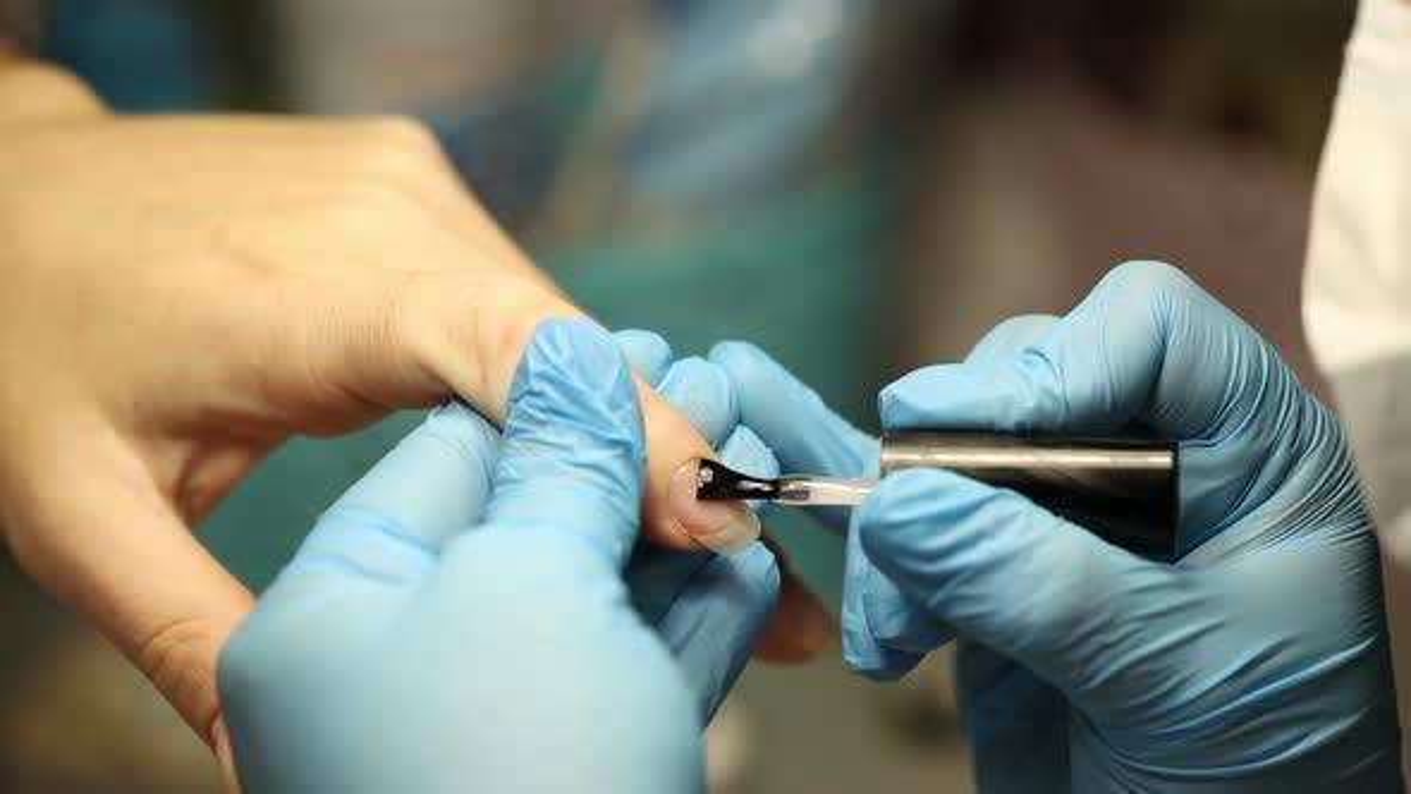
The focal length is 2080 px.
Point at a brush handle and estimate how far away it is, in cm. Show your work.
Pixel: (1065, 479)
Edges: (886, 436), (1180, 505)
Apparent size = √((1180 - 886)² + (505 - 436)²) = 302 px
Real size ≈ 3.8 cm
Depth = focal length · real size / apparent size = 2080 · 3.8 / 302 = 26.2 cm
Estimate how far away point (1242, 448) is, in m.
0.272
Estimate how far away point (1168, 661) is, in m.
0.264
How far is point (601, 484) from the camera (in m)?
0.260
